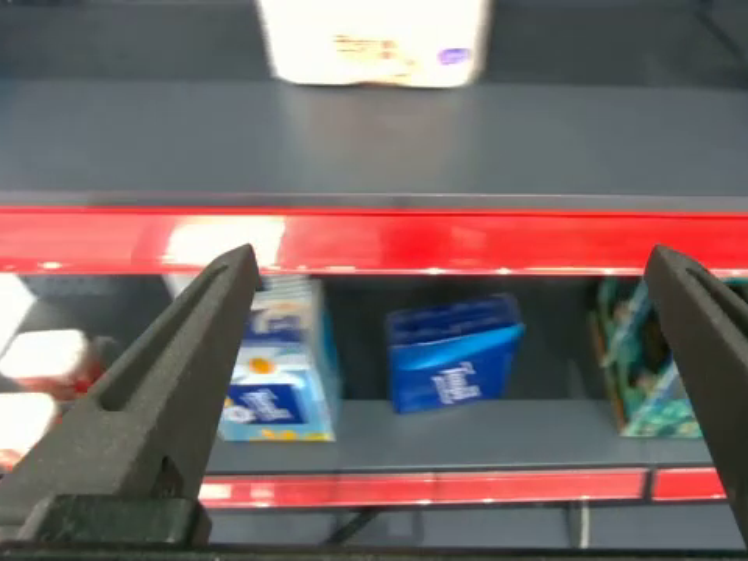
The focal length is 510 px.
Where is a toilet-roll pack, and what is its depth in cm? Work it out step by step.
Location: (373, 38)
Edges: (265, 44), (485, 44)
Span in the image = 485 − 265 = 220 px
Actual span ≈ 16.4 cm
Depth = focal length × actual span ÷ span in the image = 510 × 16.4 ÷ 220 = 38.0 cm
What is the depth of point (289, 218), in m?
0.298
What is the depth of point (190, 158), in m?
0.331
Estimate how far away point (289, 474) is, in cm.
61.8
